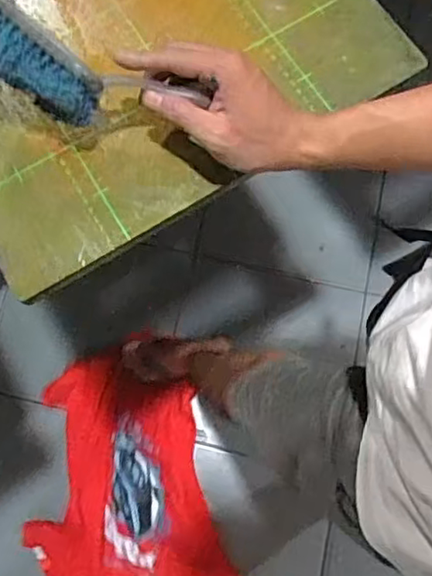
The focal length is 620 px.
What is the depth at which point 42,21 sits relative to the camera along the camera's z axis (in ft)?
1.774

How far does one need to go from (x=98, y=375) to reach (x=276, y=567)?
0.533m

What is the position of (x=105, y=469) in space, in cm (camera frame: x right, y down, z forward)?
(-23.6, 38.0, 134.9)

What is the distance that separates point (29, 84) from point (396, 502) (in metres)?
0.432

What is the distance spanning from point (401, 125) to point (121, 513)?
3.584ft

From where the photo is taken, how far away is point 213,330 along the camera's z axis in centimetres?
143.8

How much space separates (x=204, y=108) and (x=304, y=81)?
0.118 metres

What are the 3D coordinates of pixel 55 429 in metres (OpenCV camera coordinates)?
(-0.348, 0.300, 1.361)

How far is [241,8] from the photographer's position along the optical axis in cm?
54.5

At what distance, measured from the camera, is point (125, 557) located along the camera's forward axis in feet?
4.172

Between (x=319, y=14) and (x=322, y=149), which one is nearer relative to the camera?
(x=322, y=149)

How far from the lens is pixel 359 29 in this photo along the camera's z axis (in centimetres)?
53.7

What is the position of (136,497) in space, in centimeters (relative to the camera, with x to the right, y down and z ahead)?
(-16.3, 42.0, 129.8)

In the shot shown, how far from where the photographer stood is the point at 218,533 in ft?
4.331

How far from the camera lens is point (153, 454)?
132.1 cm

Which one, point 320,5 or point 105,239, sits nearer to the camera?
point 105,239

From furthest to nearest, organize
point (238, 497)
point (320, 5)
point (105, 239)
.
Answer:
1. point (238, 497)
2. point (320, 5)
3. point (105, 239)

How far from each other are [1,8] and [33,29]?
0.025 metres

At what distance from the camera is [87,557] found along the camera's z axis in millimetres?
1260

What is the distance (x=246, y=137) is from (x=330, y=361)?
1.054 meters

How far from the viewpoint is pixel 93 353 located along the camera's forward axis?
1379 mm

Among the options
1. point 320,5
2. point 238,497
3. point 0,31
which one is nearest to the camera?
point 0,31

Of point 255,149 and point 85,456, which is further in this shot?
point 85,456
